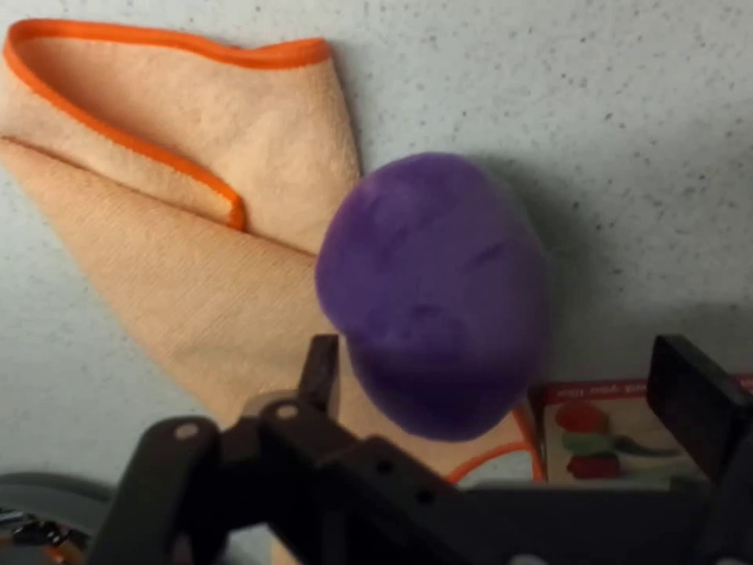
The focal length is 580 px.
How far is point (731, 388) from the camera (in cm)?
12.6
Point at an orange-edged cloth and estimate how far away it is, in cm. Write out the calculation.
Pixel: (169, 136)
Edges: (156, 361), (180, 33)
Size in the image = √((180 − 156)² + (361 − 33)²) = 329 px
True size ≈ 12.3 cm
Distance = focal length × true size / size in the image = 580 × 12.3 / 329 = 21.7 cm
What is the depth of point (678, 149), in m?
0.176
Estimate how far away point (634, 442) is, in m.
0.188
